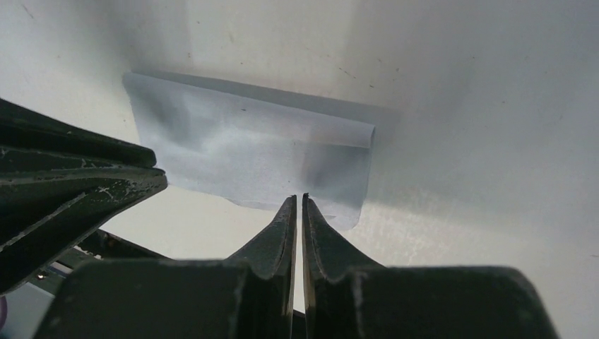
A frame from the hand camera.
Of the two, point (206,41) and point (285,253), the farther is point (206,41).
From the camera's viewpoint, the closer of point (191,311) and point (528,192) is point (191,311).
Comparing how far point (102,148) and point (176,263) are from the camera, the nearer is point (176,263).
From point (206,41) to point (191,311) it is 5.3 inches.
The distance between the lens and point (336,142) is 5.5 inches.
